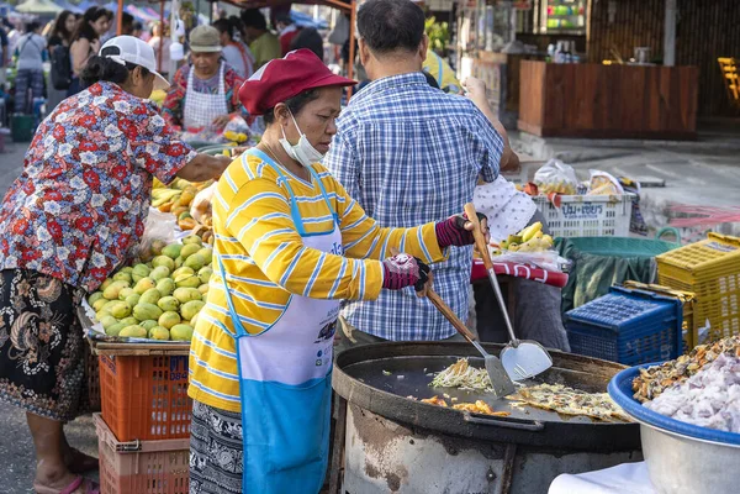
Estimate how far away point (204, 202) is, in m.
6.270
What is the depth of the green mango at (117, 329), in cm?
476.6
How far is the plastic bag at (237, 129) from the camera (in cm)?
916.4
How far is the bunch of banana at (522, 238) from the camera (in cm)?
611.7
